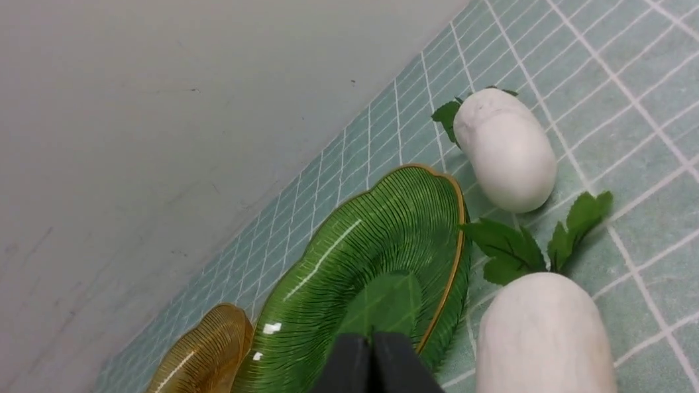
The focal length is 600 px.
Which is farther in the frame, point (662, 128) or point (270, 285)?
point (270, 285)

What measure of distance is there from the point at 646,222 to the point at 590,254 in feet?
0.11

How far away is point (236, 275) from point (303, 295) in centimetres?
30.8

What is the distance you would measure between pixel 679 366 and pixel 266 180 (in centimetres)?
70.3

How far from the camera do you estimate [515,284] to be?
283 millimetres

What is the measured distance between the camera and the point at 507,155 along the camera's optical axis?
358mm

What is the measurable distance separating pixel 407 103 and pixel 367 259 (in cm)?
23.9

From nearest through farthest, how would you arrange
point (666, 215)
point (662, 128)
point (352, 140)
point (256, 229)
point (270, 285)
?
point (666, 215), point (662, 128), point (270, 285), point (352, 140), point (256, 229)

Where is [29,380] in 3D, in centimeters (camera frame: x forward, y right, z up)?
(117.2, -62.7, -36.2)

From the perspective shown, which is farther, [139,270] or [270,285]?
[139,270]

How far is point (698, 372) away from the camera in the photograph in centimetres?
23.6

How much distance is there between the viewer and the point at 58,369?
3.768 feet

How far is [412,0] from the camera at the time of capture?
73.5 centimetres

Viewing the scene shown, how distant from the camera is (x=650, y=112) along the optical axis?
352mm

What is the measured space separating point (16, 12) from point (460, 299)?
0.70 m

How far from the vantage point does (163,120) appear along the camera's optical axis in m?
0.84

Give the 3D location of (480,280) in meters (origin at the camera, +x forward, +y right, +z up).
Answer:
(0.376, 0.082, -0.053)

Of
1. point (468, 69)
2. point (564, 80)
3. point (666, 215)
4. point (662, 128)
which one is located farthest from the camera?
point (468, 69)

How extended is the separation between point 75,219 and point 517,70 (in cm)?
72.8

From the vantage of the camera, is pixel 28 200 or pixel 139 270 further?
pixel 139 270

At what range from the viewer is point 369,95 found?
80.6cm

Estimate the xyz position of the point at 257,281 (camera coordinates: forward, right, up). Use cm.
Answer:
(72.9, -11.2, -10.4)

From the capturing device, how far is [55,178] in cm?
90.2
